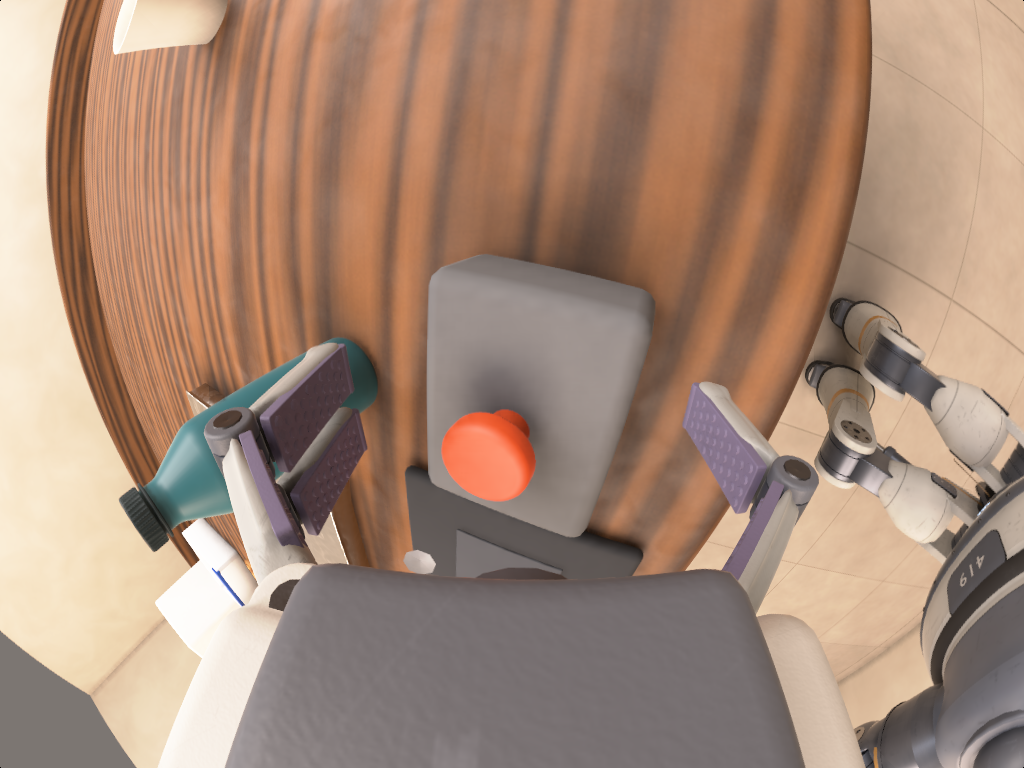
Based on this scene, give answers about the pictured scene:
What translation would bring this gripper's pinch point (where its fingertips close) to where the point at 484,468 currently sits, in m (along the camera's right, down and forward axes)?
(-0.013, 0.024, 0.005)

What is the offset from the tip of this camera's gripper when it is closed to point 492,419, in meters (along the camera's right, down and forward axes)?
(-0.010, 0.006, 0.002)

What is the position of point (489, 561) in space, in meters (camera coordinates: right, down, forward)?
(-0.017, 0.137, 0.276)

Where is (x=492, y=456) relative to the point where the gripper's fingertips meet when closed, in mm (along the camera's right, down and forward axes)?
(-10, 19, 0)

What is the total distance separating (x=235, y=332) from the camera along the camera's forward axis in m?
0.311

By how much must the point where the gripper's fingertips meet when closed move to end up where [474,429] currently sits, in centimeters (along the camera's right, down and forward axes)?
(-1.6, 0.9, -0.1)

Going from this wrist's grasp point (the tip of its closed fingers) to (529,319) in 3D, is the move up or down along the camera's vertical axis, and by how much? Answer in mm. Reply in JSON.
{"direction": "up", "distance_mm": 29}

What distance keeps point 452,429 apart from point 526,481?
0.107 feet

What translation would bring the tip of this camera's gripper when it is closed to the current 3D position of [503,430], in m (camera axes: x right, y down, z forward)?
(-0.006, 0.010, -0.001)

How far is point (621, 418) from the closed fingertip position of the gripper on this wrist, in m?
0.040

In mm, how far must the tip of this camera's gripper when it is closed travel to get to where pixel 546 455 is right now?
39

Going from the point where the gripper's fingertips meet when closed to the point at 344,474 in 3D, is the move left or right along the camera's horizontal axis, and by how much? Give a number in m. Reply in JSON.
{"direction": "left", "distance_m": 0.061}

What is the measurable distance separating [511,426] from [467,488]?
0.108 ft

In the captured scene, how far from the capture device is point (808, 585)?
1.017 meters

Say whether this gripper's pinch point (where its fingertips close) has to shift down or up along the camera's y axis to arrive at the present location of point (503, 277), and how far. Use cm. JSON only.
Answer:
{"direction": "up", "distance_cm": 4.6}

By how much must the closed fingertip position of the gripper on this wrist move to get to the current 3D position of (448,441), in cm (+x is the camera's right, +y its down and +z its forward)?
(-2.7, 1.5, 0.6)

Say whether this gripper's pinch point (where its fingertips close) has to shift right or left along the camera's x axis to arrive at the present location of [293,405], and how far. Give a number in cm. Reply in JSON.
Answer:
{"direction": "left", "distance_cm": 6.2}

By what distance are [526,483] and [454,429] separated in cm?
3.2

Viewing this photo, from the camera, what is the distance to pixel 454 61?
0.465ft

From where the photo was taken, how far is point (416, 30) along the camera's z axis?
0.138 meters
